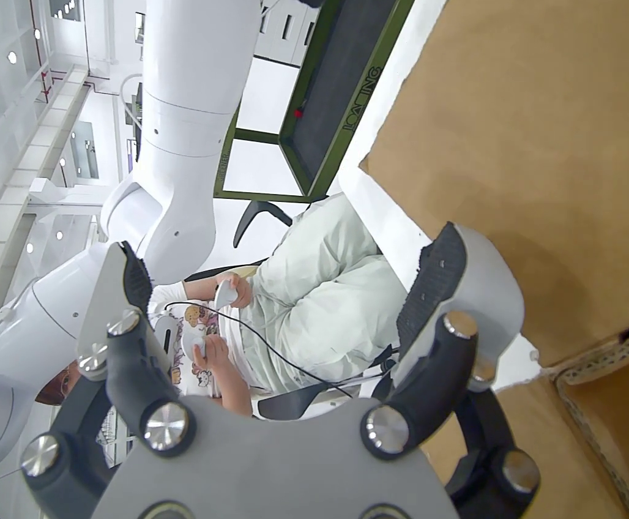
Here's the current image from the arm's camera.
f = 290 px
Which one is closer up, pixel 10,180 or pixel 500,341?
pixel 500,341

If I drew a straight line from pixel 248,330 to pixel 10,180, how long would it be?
~573.5 cm

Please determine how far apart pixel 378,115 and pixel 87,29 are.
~684.9 cm

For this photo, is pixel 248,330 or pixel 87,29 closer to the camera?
pixel 248,330

